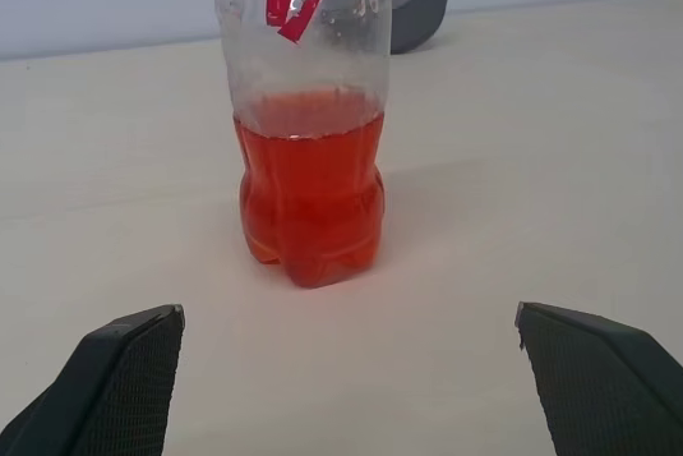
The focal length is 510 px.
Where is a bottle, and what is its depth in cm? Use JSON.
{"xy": [304, 32], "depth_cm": 15.9}
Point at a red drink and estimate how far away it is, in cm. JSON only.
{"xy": [313, 197], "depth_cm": 19.3}
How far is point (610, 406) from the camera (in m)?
0.072
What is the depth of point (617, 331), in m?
0.076
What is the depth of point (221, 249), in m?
0.252
